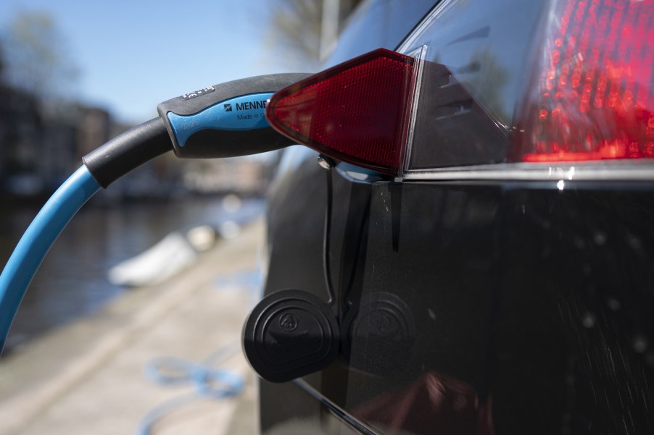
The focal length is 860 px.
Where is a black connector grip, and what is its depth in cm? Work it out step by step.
Pixel: (226, 118)
Edges: (170, 134), (307, 74)
Size in pixels = √((307 − 170)² + (134 − 74)²) = 150 px
Physical size ≈ 10.5 cm
Depth = focal length × physical size / size in pixels = 860 × 10.5 / 150 = 60.2 cm
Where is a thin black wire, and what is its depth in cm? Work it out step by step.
Pixel: (327, 242)
Edges: (327, 169), (328, 304)
Size in pixels = √((328 − 327)² + (304 − 169)²) = 135 px
Physical size ≈ 10.2 cm
Depth = focal length × physical size / size in pixels = 860 × 10.2 / 135 = 65.0 cm
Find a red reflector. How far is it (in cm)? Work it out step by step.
Pixel: (352, 111)
Edges: (269, 122), (410, 102)
Size in pixels = √((410 − 269)² + (122 − 102)²) = 142 px
Physical size ≈ 9.4 cm
Depth = focal length × physical size / size in pixels = 860 × 9.4 / 142 = 56.9 cm
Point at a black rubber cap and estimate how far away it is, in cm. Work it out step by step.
Pixel: (290, 336)
Edges: (245, 353), (335, 318)
Size in pixels = √((335 − 245)² + (353 − 318)²) = 97 px
Physical size ≈ 7.1 cm
Depth = focal length × physical size / size in pixels = 860 × 7.1 / 97 = 62.9 cm
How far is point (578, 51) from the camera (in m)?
0.499
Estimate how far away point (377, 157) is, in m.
0.582
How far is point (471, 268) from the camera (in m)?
0.511
